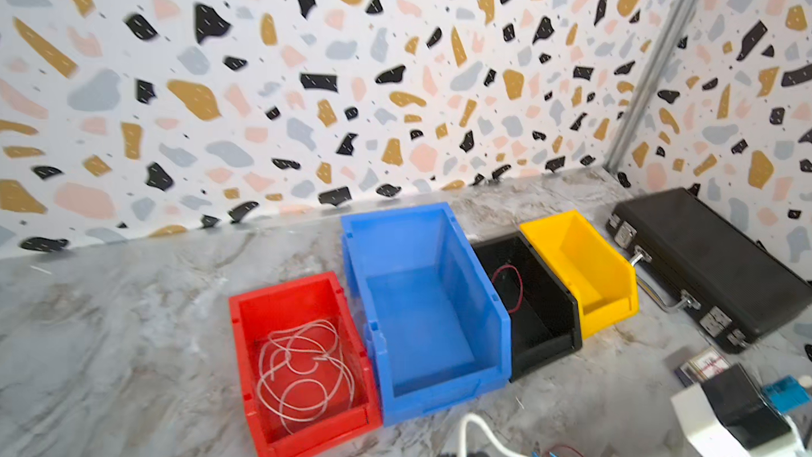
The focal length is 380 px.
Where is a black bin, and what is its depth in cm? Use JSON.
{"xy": [553, 323], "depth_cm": 54.4}
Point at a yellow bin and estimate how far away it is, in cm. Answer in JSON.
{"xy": [584, 259], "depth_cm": 62.9}
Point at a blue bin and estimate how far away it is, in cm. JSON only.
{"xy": [435, 328], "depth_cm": 53.4}
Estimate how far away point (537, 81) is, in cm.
71.8
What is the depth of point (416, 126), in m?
0.670
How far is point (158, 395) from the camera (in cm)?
42.2
